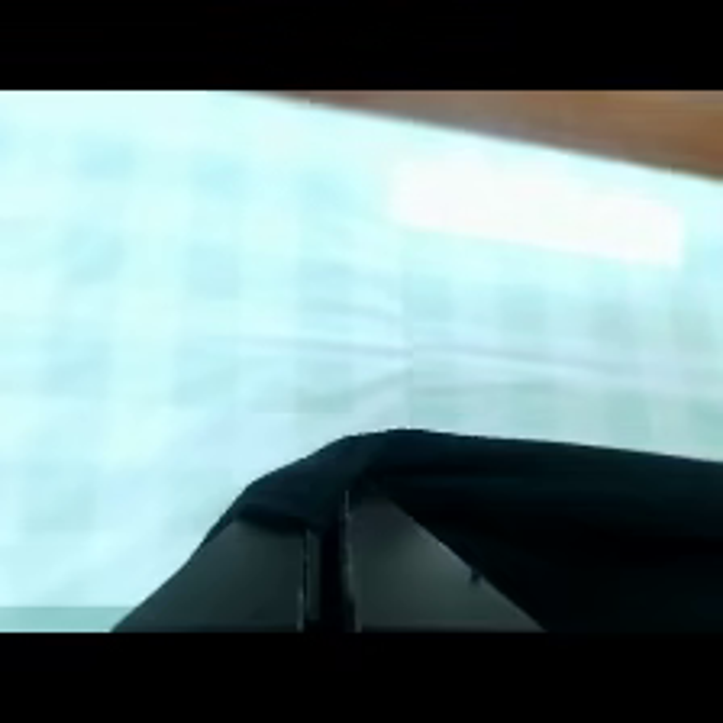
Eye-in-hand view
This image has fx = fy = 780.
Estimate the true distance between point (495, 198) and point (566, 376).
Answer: approx 15 cm
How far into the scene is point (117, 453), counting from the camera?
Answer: That's 45 cm.
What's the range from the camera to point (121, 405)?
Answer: That's 46 cm.
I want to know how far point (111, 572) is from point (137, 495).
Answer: About 5 cm.
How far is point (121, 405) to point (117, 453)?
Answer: My estimate is 3 cm.
